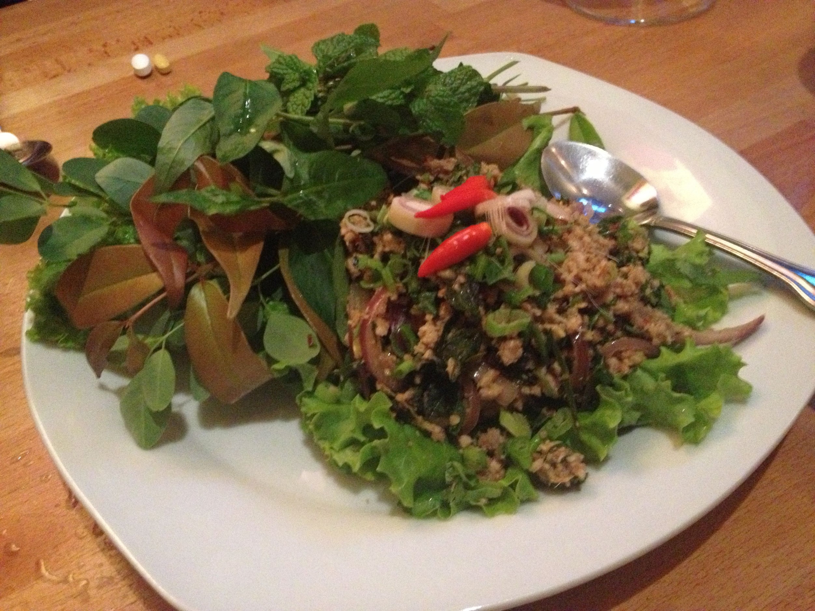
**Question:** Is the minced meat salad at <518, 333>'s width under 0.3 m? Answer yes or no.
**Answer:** yes

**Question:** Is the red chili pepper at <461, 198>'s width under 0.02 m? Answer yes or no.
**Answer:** yes

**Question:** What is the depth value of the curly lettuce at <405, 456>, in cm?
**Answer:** I'd say 29.8 cm.

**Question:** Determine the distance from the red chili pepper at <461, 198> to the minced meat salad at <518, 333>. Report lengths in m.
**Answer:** Approximately 0.054 m.

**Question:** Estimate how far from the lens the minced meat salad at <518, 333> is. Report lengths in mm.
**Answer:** Roughly 309 mm.

